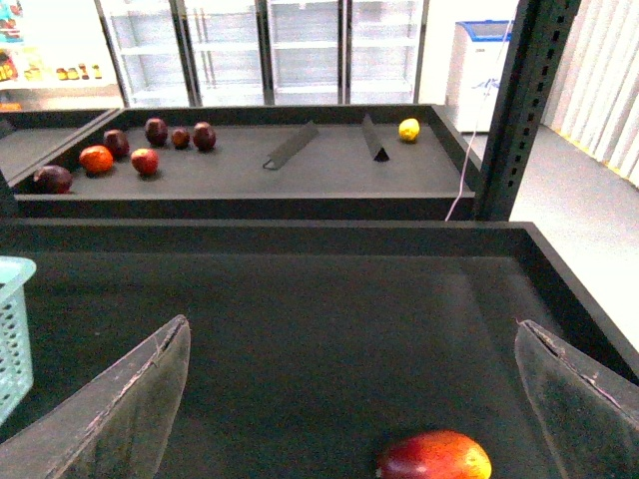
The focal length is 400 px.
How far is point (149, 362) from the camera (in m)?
0.079
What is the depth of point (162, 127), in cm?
121.6
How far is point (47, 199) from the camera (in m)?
0.875
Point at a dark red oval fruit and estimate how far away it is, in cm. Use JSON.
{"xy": [434, 458], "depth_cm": 39.4}
